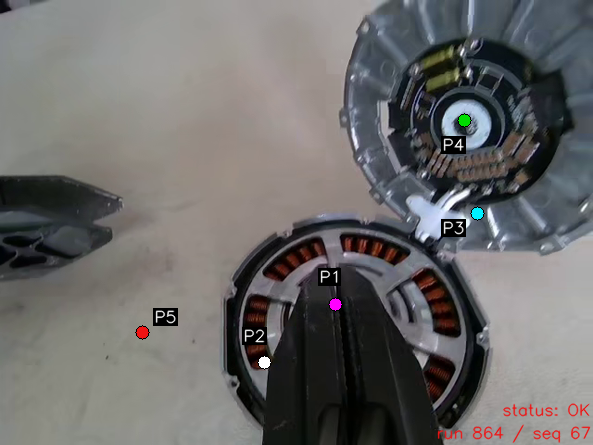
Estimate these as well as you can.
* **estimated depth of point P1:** 8.0 cm
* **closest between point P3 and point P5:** point P3
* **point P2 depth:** 12.4 cm
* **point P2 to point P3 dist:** 8.9 cm
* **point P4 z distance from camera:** 11.6 cm
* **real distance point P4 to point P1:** 7.7 cm
